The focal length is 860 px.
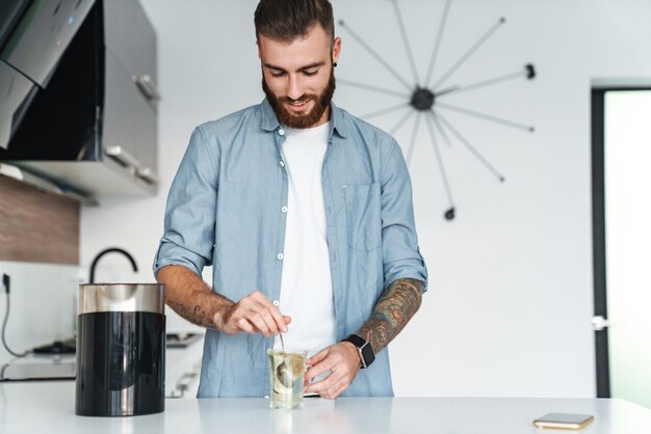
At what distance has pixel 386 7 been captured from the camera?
3.97 meters

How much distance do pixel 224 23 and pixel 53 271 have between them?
4.48 feet

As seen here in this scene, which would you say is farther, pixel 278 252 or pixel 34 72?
pixel 34 72

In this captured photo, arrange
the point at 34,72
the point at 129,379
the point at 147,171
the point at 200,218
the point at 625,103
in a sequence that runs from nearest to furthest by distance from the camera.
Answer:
the point at 129,379
the point at 200,218
the point at 34,72
the point at 147,171
the point at 625,103

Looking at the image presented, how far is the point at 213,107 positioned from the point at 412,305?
2.30m

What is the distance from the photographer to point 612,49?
3.97 meters

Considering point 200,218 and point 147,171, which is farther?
point 147,171

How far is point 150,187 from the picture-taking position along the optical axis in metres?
3.75

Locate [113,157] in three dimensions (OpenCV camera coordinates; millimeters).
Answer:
(-734, -207, 2979)

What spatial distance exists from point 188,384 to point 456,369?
55.1 inches

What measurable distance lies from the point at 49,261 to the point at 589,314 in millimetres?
2350

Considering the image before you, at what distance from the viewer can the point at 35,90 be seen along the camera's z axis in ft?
8.45

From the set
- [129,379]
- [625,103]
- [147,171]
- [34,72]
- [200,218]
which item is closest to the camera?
[129,379]

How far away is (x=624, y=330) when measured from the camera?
402 centimetres

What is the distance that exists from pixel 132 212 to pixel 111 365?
258 cm

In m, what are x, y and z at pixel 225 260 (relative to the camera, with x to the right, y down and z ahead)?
(-0.22, 0.09, 1.84)

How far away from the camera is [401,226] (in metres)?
1.94

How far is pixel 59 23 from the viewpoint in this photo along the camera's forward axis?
90.7 inches

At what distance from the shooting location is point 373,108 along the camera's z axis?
3.95 meters

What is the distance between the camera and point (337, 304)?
6.06 feet

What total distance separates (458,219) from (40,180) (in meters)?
1.84

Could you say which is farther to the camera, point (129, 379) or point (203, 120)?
point (203, 120)

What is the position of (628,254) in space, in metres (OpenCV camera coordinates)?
(1.43, 0.18, 4.06)
